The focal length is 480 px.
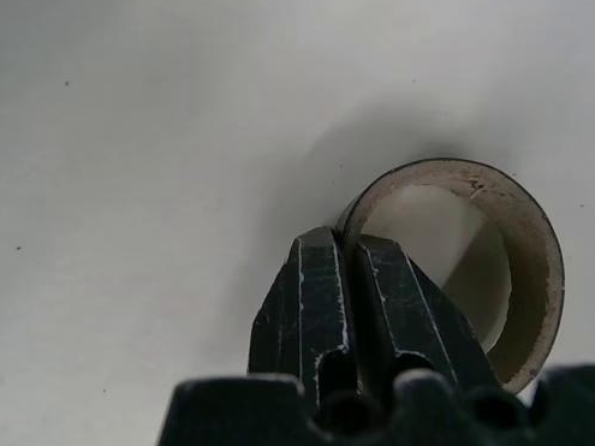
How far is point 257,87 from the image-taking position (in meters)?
0.106

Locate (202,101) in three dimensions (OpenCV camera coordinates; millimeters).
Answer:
(-21, -27, 105)

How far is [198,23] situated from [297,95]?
1.05 inches

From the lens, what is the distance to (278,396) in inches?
2.29

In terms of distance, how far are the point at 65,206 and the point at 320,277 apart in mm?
58

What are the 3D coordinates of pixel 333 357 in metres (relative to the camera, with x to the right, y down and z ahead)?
(0.005, 0.019, 0.065)

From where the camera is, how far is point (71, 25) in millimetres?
103

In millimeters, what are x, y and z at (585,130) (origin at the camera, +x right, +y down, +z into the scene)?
(70, -22, 112)

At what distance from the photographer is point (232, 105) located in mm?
106

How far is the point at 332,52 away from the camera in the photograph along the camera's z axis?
10.8cm

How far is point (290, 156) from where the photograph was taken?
0.347ft

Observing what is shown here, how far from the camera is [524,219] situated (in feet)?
0.349

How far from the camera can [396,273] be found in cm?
9.5

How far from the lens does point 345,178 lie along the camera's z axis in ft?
0.348

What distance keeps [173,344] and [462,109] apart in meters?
0.084

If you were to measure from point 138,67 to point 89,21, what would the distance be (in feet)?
0.047

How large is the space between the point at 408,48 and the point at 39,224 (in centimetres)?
9.1

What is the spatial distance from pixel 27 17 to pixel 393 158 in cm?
8.5
